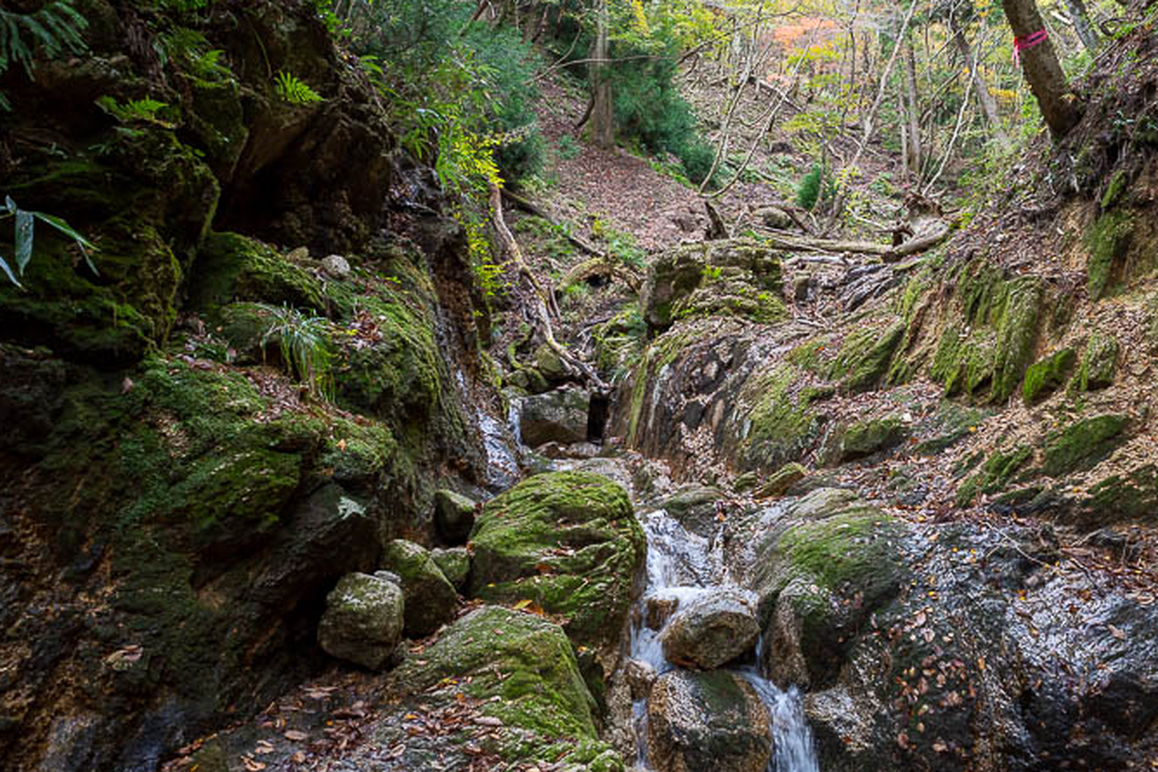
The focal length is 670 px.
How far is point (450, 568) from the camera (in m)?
5.035
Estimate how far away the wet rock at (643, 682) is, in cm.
515.4
